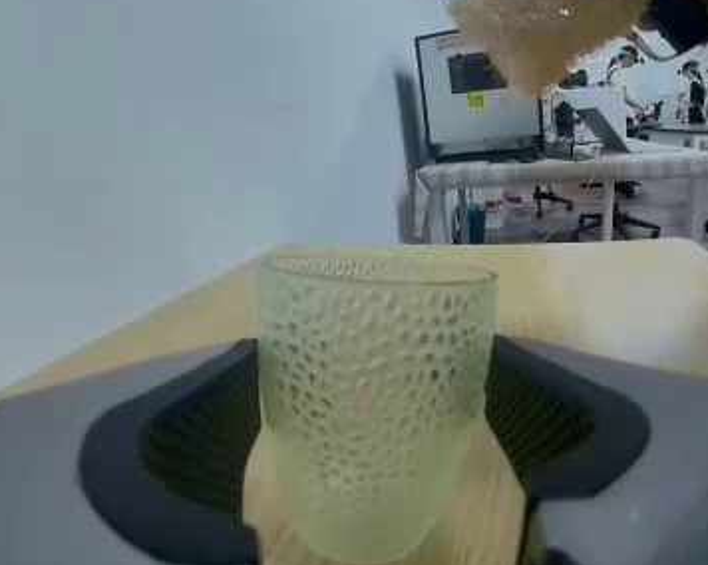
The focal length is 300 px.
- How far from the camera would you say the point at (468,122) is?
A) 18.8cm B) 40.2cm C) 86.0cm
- C
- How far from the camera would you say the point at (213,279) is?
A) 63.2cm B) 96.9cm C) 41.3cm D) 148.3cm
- C
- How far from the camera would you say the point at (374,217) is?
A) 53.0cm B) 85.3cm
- B
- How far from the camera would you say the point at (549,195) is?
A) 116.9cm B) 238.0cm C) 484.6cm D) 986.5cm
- B
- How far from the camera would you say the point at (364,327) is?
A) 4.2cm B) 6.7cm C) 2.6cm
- B
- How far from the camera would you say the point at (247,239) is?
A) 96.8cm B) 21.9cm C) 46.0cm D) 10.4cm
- C
